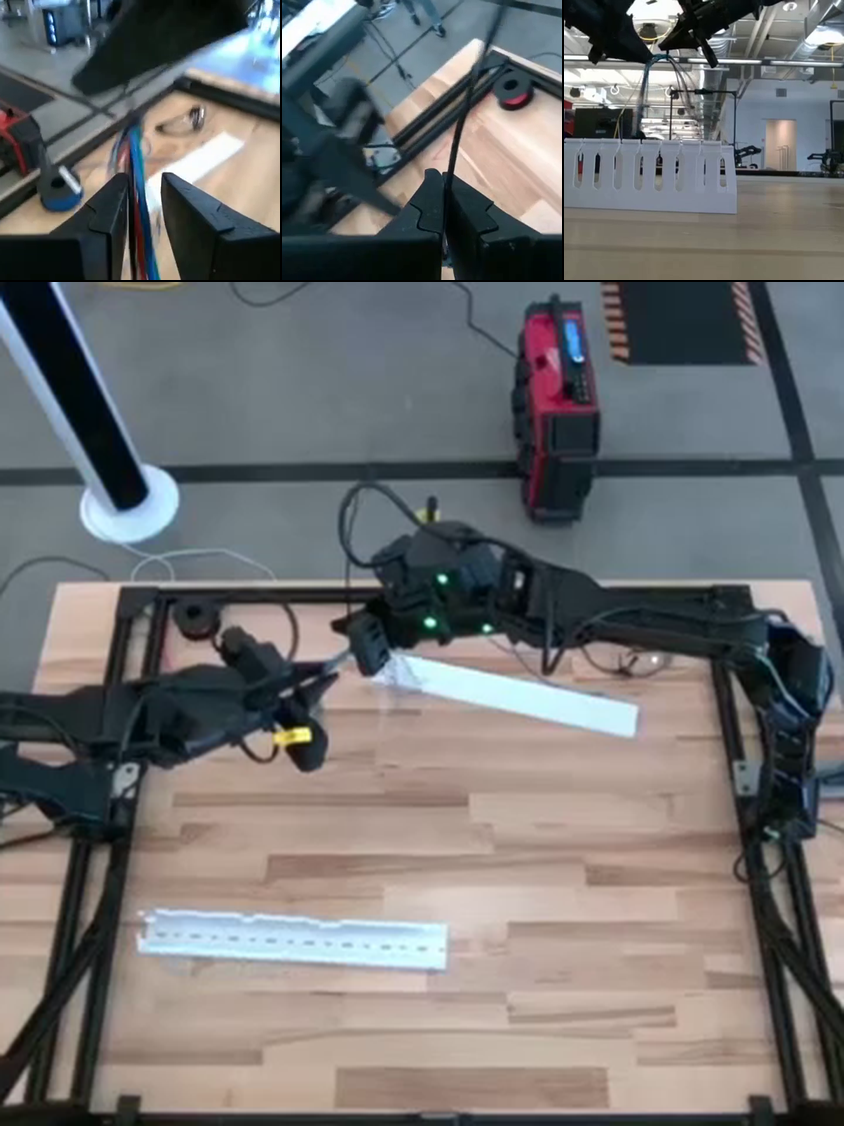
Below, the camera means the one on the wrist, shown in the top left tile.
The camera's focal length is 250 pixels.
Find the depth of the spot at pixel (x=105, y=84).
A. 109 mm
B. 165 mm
A.
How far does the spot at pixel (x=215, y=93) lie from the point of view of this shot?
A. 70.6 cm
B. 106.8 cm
A.
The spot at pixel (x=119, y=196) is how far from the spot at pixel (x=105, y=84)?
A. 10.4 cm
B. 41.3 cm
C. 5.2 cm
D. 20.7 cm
C.
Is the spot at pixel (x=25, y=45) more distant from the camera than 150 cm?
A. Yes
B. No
A.
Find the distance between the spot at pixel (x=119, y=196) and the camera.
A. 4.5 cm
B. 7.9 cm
B.
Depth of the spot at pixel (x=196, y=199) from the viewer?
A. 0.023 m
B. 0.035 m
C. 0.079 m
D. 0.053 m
C.
